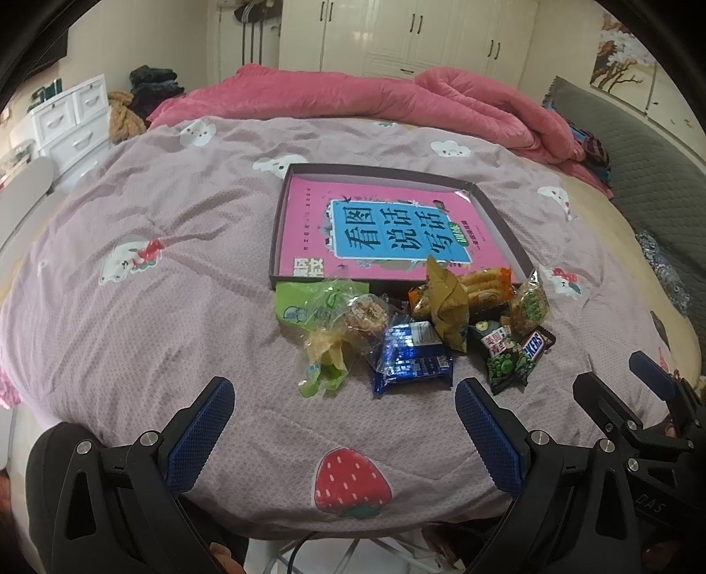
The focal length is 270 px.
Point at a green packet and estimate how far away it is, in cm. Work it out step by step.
Location: (307, 305)
Endpoints: (321, 281), (323, 328)
Apparent span = sqrt((323 - 321)**2 + (328 - 281)**2) = 47 px
Actual span ~ 3.7 cm
Depth = focal length * actual span / apparent span = 270 * 3.7 / 47 = 21.3 cm
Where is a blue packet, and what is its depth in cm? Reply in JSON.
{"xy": [413, 355], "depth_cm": 20.6}
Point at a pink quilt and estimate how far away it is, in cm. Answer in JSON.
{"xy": [447, 98], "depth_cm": 66.0}
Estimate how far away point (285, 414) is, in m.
0.185
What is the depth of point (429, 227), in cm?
33.5
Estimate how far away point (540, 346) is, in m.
0.221
